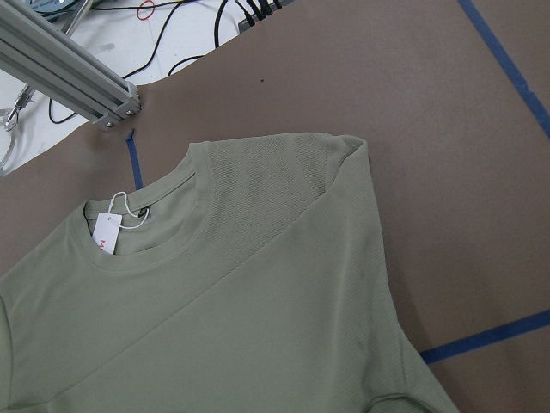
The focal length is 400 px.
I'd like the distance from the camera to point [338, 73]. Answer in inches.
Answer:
16.5 in, roughly.
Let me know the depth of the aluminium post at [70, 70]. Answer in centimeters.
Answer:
Depth: 42.1 cm.
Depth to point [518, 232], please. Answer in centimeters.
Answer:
I'd say 31.8 cm.
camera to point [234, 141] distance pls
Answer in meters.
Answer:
Maybe 0.444 m.
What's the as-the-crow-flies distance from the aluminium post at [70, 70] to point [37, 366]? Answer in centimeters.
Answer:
Just about 34.0 cm.
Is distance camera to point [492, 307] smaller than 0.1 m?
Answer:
no
